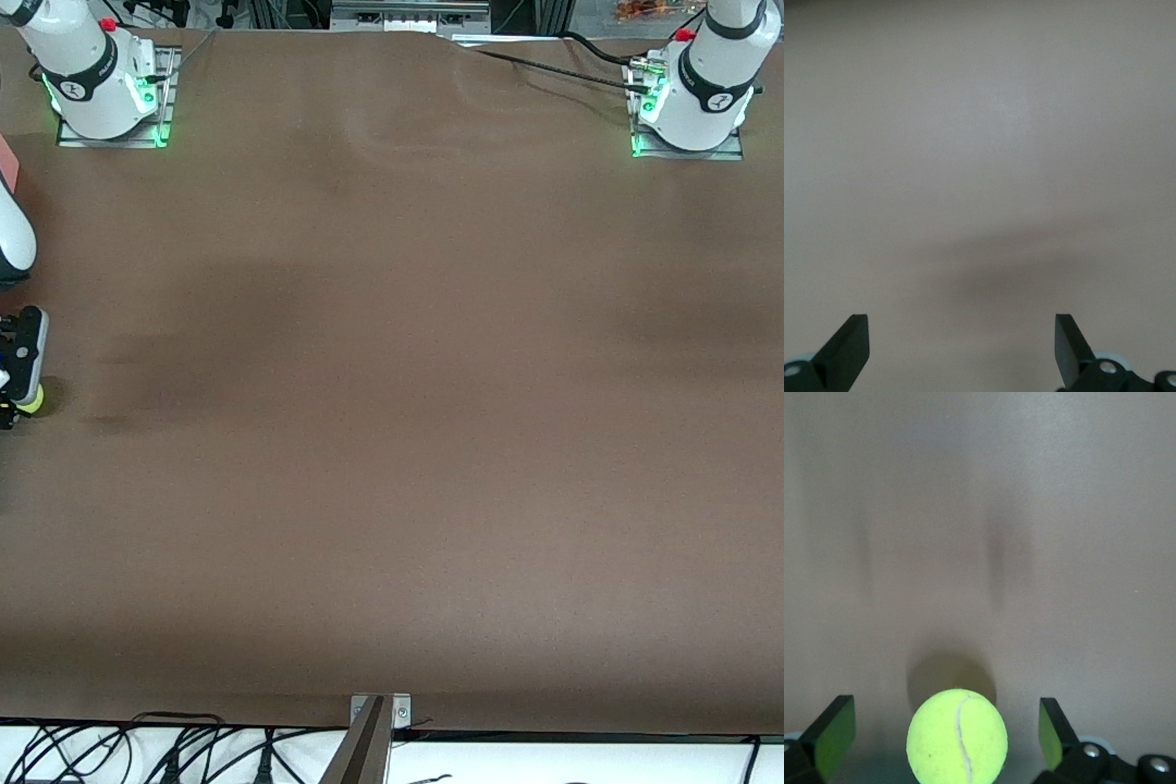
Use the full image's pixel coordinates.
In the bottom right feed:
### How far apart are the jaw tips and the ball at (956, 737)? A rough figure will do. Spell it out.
three centimetres

